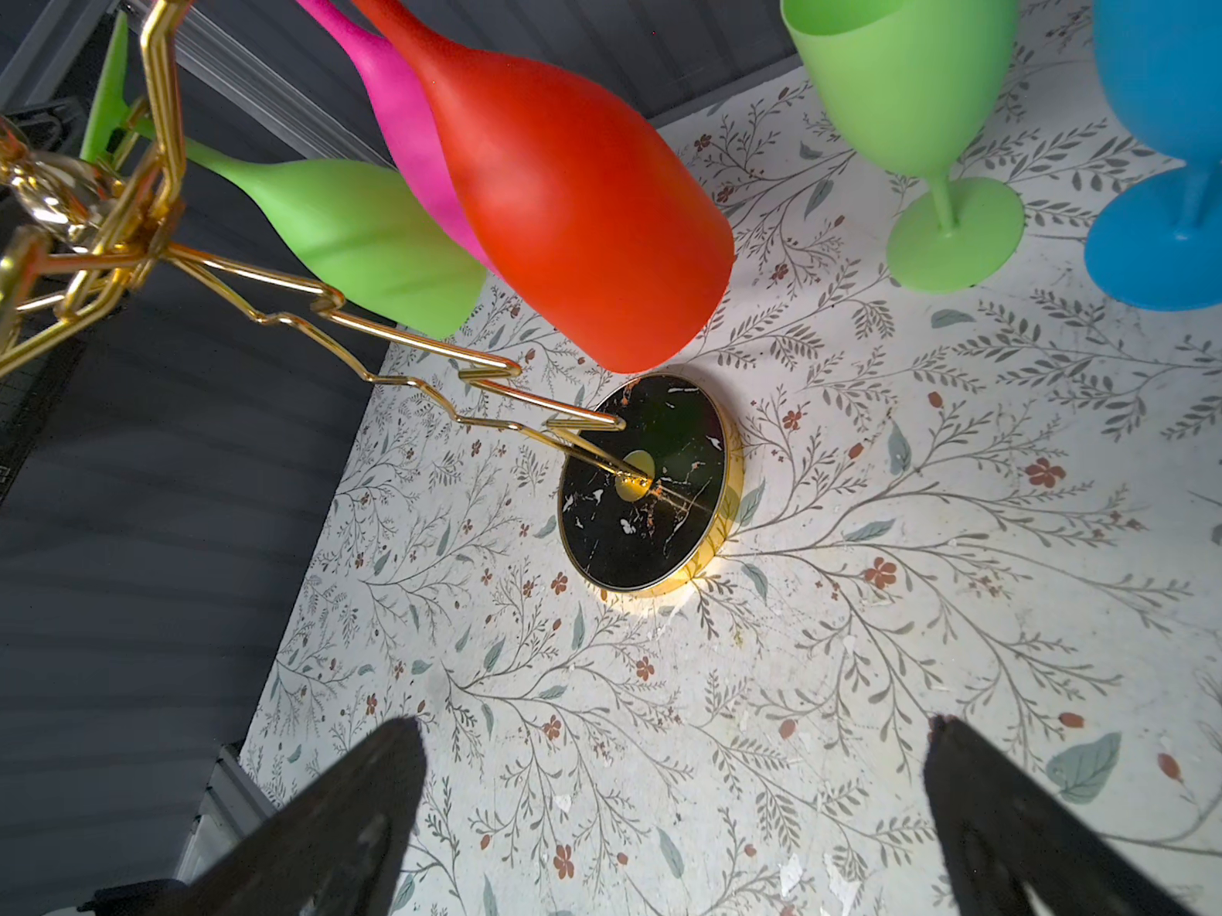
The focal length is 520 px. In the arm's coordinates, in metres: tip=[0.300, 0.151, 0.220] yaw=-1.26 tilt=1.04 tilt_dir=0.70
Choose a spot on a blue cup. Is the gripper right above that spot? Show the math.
Blue cup: at (1215, 72)
Where the gripper would land: (904, 730)
Gap right in the image ≈ 0.143 m
Gap up in the image ≈ 0.161 m
Image right, in the arm's axes = (cos(yaw), sin(yaw)) = (cos(-1.26), sin(-1.26)) = (0.306, -0.952)
Image up, in the arm's axes = (-sin(yaw), cos(yaw)) = (0.952, 0.306)
Move = gap right * image right + gap up * image up = 0.143 * (0.306, -0.952) + 0.161 * (0.952, 0.306) = (0.197, -0.087) m
New position = tip + move = (0.300, 0.151) + (0.197, -0.087) = (0.497, 0.064) m
Distance to move = sqrt(0.197^2 + (-0.087)^2) = 0.215 m
Lined up (within 0.02 m)? 0.215 >= 0.02, so no
